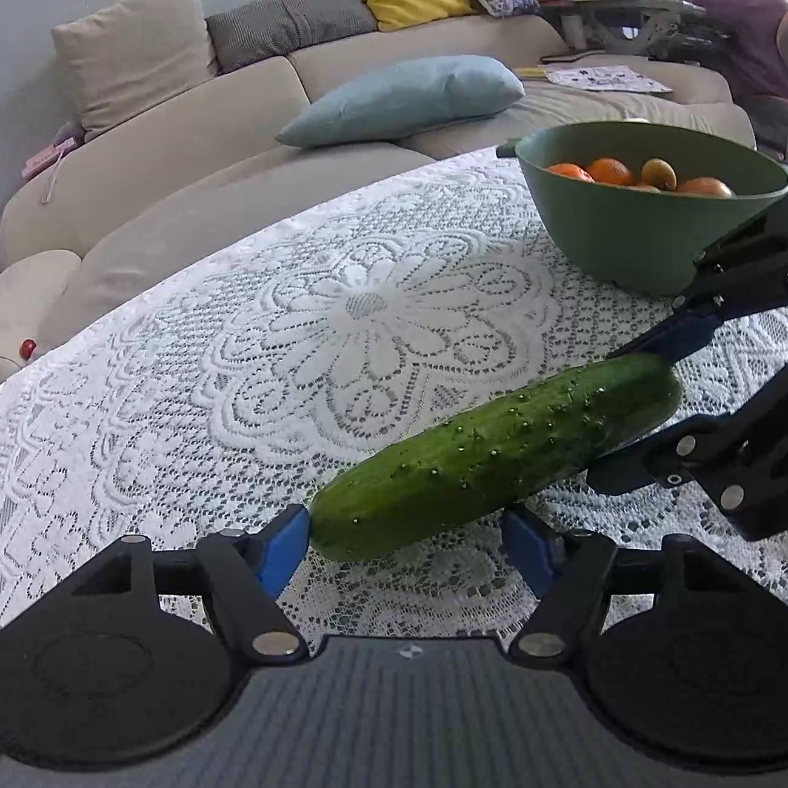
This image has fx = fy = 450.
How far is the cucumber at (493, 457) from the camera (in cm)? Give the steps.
True span ≈ 3.4 cm
Edges: (472, 409), (512, 501)
Span in the image = √((512 - 472)² + (501 - 409)²) = 100 px
Depth = focal length × true span / span in the image = 450 × 3.4 / 100 = 15.3 cm
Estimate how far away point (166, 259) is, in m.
0.53
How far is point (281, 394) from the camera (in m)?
0.26
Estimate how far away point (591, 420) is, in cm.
14.6
